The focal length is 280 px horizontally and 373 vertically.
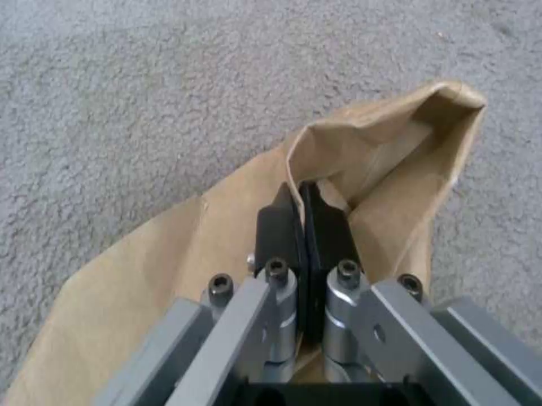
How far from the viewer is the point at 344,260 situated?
9.5cm

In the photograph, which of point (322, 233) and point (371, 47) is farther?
point (371, 47)

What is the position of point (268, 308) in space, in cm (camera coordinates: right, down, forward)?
(-0.1, 2.4, 8.3)

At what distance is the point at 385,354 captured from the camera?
0.255ft

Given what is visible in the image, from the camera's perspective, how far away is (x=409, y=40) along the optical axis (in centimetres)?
17.9

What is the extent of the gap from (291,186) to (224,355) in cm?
7.6

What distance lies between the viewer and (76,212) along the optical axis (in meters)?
0.14

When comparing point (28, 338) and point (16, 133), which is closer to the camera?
point (28, 338)

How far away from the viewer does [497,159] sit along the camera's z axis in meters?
0.16

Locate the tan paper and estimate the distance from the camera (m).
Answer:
[396, 170], 0.140 m

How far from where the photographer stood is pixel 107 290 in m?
0.13

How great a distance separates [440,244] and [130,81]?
0.19m

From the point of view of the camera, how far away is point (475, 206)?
150mm

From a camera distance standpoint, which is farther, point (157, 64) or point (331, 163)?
point (157, 64)

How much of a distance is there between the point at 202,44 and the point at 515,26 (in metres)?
0.20

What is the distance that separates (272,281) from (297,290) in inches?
0.41

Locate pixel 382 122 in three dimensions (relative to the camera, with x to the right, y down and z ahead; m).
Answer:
(0.051, -0.028, 0.128)

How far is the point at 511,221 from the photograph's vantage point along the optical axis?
0.482ft
